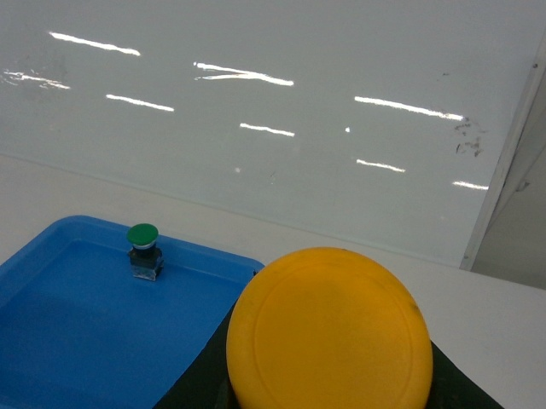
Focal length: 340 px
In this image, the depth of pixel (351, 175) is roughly 59 centimetres.
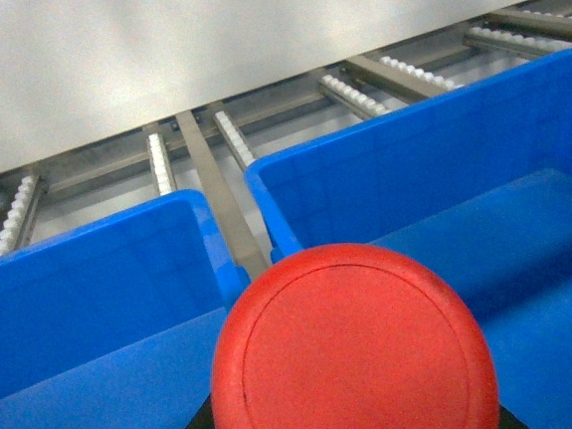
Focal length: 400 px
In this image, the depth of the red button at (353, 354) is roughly 7 centimetres.
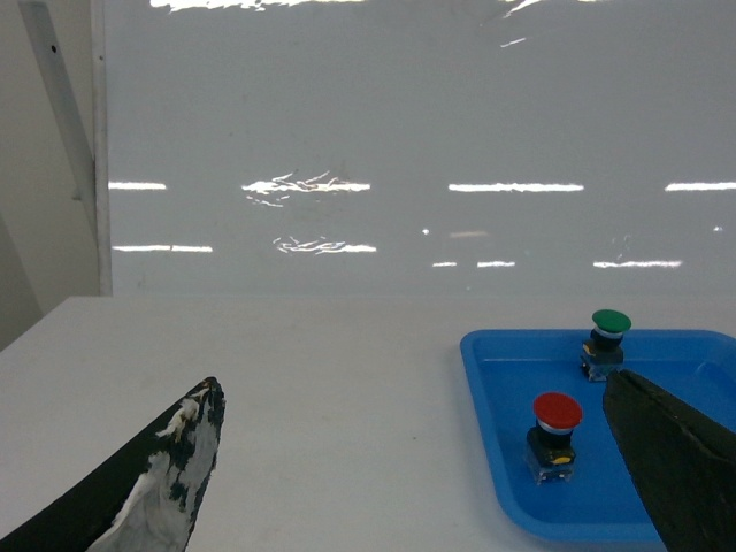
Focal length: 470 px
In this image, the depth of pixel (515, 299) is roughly 69 centimetres.
